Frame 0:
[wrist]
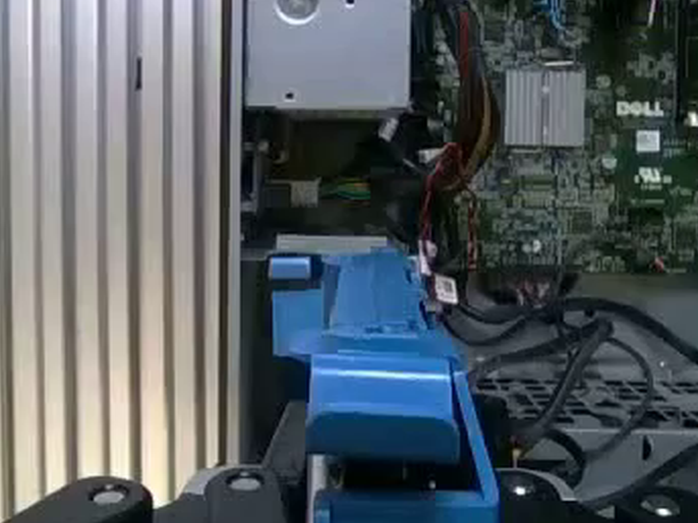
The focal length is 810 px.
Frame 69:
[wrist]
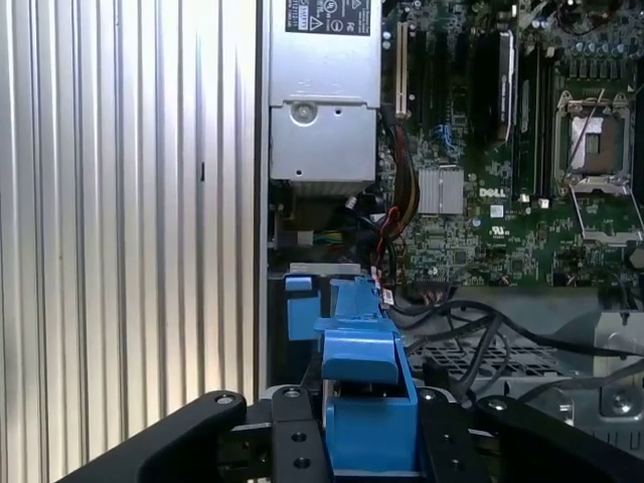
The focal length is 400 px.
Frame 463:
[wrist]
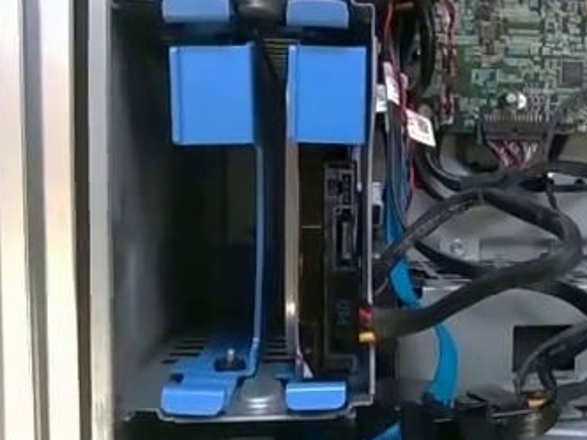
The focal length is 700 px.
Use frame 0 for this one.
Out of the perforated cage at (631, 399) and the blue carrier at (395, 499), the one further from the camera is the perforated cage.
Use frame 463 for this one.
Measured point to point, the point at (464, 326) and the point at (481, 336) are 0.8 centimetres apart.
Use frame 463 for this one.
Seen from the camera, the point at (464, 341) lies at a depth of 24.9 centimetres.
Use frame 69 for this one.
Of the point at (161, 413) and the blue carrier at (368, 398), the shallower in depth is the blue carrier at (368, 398).
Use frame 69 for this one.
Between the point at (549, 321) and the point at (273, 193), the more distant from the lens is the point at (549, 321).
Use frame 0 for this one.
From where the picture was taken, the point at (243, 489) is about 11.0 centimetres away.
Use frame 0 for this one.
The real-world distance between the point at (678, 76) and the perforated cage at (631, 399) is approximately 17.6 centimetres.
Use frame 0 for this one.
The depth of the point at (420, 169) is 37.6 centimetres.
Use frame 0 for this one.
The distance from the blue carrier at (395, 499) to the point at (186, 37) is 39.7 centimetres.
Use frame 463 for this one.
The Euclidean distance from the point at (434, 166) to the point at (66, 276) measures 17.9 centimetres.
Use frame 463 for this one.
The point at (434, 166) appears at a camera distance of 32.3 centimetres.
